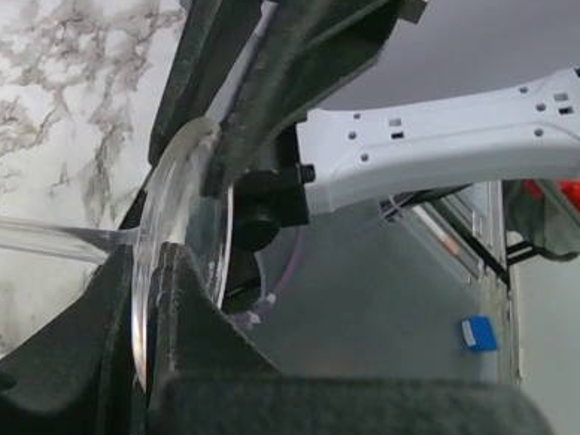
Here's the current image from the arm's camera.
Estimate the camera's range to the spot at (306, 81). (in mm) 173 millimeters
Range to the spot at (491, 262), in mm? 1034 millimeters
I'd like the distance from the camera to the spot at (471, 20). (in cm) 69 centimeters
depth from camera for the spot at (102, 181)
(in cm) 51 centimeters
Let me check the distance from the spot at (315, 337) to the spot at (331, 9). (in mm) 516 millimeters
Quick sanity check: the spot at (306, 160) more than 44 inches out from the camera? no
